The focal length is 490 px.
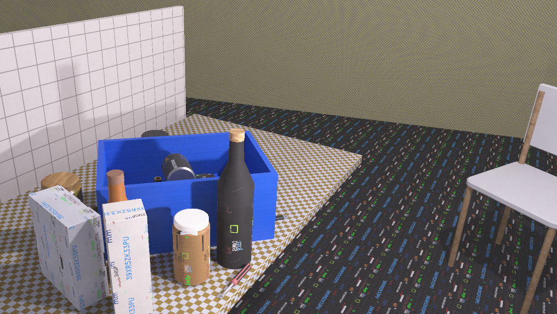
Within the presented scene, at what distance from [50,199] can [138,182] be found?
356 mm

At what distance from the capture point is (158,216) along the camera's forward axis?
3.418ft

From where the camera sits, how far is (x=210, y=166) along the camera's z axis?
51.41 inches

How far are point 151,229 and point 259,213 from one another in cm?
24.0

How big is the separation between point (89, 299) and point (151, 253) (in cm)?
18.4

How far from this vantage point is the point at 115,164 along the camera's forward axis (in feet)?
4.016

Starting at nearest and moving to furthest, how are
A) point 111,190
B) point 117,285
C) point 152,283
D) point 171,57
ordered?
1. point 117,285
2. point 111,190
3. point 152,283
4. point 171,57

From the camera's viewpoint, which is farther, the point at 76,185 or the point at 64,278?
the point at 76,185

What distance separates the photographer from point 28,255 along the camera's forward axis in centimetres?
105.0

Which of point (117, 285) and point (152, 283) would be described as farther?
point (152, 283)

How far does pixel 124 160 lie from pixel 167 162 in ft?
0.480

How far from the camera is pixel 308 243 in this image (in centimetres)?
245.1

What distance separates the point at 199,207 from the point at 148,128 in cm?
77.4

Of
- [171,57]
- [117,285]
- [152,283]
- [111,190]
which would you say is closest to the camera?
[117,285]

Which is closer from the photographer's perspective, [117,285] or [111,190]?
[117,285]

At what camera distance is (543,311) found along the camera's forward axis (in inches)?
82.46

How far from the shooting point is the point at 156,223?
1.047 meters

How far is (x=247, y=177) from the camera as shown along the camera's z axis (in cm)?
98.1

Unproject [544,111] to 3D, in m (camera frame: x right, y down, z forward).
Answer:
(1.204, -0.204, 2.223)

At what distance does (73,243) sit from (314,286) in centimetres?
146.8

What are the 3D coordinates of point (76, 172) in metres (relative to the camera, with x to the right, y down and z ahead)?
(-0.577, 0.044, 1.403)

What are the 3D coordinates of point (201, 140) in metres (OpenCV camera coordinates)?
(-0.200, -0.043, 1.266)

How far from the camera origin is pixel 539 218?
6.283 feet
